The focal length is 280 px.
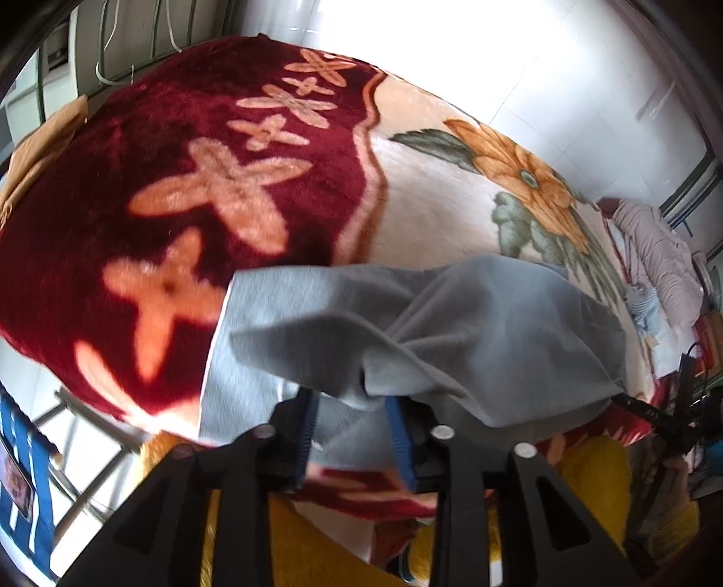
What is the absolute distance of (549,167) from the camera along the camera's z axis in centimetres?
61.6

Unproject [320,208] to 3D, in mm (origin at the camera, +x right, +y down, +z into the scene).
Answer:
(-26, -87, 232)

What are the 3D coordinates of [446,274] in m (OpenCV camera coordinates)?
(0.078, -0.027, 0.216)

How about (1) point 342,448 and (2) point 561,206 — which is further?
(2) point 561,206

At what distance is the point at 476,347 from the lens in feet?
0.669

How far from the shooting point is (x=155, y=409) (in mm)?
144

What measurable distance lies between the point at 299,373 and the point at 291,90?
0.499 m

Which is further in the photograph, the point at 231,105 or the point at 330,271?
the point at 231,105

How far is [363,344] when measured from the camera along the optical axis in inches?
4.16

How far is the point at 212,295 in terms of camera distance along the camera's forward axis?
0.164 meters

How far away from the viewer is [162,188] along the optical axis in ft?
0.577

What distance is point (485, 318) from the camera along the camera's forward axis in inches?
8.59

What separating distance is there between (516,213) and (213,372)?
0.470 meters

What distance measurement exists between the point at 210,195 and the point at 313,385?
187 mm

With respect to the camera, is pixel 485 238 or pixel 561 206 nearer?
pixel 485 238

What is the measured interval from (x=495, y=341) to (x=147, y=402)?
27.4 cm

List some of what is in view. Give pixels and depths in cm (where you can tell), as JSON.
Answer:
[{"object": "pink quilt", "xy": [655, 244]}, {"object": "flowered blanket", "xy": [235, 180], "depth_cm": 21.6}]

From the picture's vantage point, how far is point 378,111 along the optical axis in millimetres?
434
